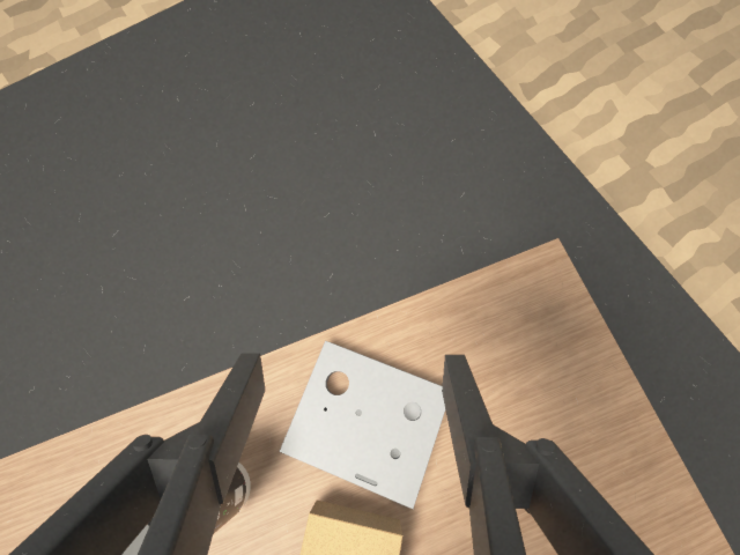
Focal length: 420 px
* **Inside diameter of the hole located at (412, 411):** 0.019 m
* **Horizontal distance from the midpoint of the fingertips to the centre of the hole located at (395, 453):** 0.072 m
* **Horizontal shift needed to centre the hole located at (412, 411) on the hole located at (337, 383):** 0.083 m
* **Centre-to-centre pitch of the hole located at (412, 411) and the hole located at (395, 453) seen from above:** 0.045 m
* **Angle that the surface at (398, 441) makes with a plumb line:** 90°
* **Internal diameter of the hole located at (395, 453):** 0.010 m
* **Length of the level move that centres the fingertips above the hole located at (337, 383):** 0.033 m
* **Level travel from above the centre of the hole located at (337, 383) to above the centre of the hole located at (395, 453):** 0.092 m
